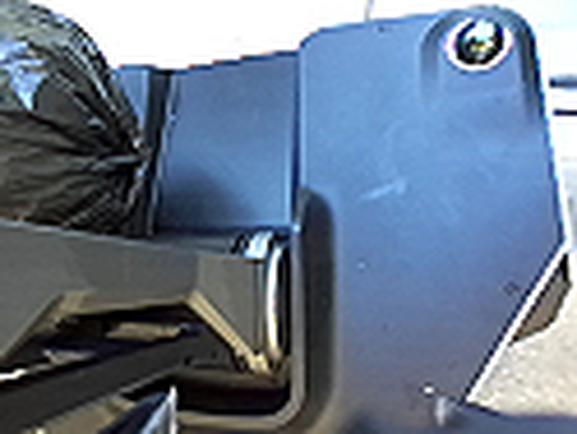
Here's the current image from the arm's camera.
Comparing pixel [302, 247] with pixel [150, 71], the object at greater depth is pixel [150, 71].
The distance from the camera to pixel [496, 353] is 37 centimetres.
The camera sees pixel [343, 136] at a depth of 44 centimetres.
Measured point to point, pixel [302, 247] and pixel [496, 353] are 19 centimetres apart.
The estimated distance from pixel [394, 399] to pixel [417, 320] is 7 centimetres.
